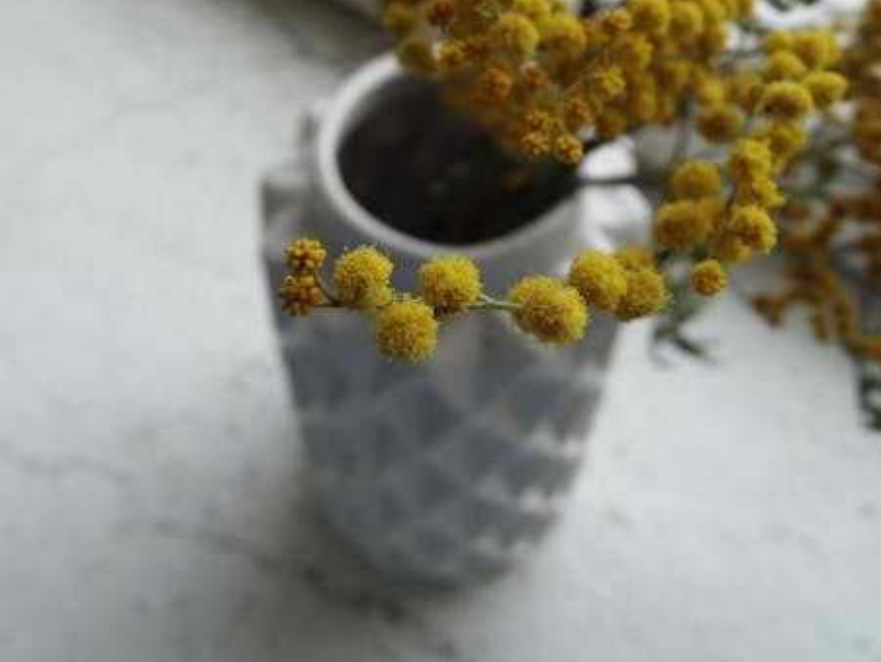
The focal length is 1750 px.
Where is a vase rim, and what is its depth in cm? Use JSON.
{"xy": [363, 216], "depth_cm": 35.1}
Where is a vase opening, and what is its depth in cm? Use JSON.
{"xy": [439, 171], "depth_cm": 40.4}
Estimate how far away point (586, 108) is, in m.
0.292
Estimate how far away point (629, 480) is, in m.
0.468
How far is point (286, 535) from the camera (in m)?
0.452
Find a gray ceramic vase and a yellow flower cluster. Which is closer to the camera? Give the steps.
Gray ceramic vase: at (463, 402), depth ≈ 36.3 cm
Yellow flower cluster: at (463, 294), depth ≈ 26.4 cm
Depths: 26.4 < 36.3
Closer: yellow flower cluster
